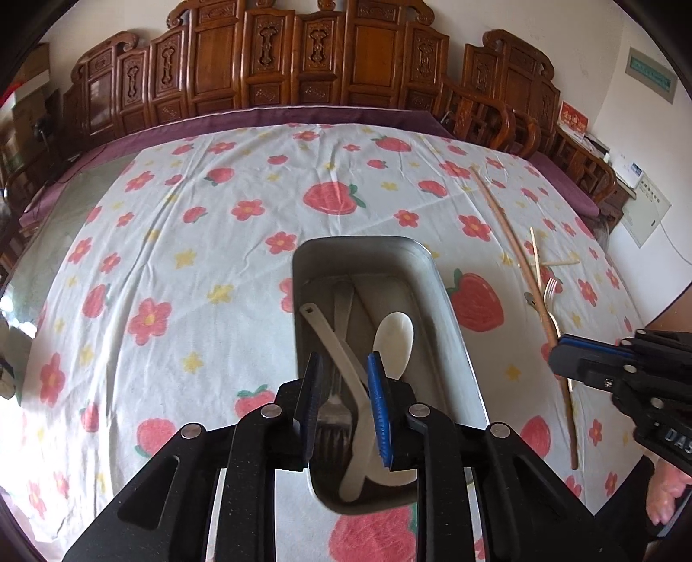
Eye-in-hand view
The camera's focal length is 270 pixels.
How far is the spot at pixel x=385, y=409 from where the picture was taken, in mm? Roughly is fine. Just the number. 81
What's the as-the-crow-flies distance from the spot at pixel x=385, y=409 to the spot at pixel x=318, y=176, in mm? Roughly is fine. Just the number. 372
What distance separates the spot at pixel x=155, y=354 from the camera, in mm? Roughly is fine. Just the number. 200
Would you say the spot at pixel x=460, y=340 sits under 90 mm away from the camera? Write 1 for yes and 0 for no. 0
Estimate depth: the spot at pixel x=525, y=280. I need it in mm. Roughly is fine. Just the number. 303
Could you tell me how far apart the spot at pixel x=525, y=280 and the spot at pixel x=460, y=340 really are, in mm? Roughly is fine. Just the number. 207
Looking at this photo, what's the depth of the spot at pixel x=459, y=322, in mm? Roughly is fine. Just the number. 255
